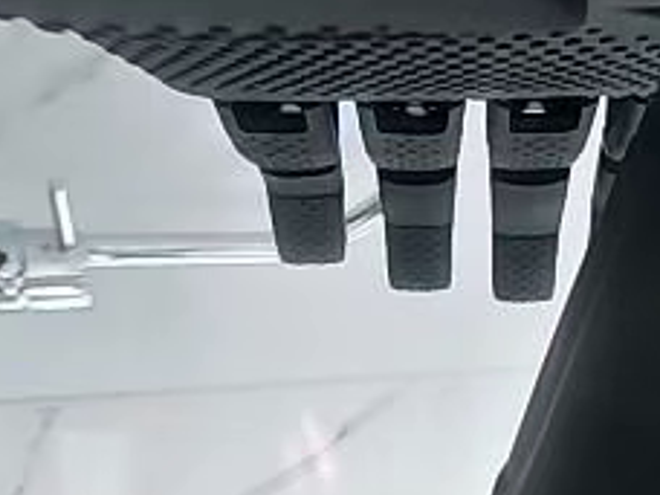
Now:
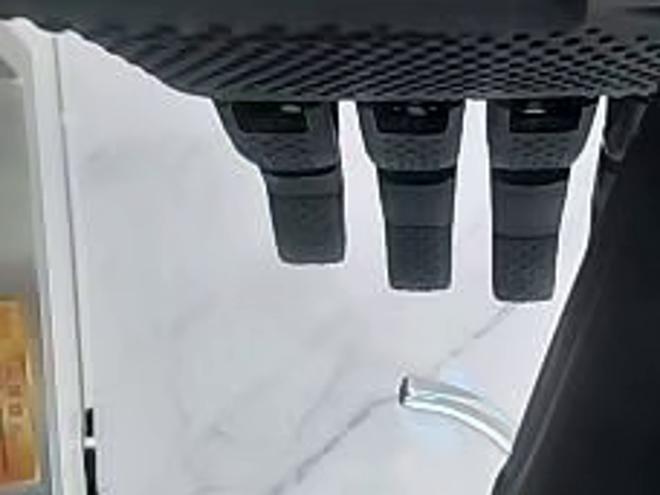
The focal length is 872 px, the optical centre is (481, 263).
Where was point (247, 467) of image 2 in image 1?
hidden
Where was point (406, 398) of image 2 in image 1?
out of view
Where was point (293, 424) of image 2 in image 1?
out of view
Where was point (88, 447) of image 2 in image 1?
out of view
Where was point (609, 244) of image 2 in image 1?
on the gripper
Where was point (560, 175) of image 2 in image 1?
on the gripper
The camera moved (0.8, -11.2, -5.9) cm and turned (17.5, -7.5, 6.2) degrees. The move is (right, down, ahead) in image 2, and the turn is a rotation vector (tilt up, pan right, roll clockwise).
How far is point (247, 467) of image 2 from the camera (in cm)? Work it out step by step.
Same point in image 1: hidden, so can't triangulate
Depth ≈ 61.6 cm
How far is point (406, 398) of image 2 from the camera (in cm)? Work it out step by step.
Same point in image 1: out of view, so can't triangulate
Depth ≈ 64.1 cm
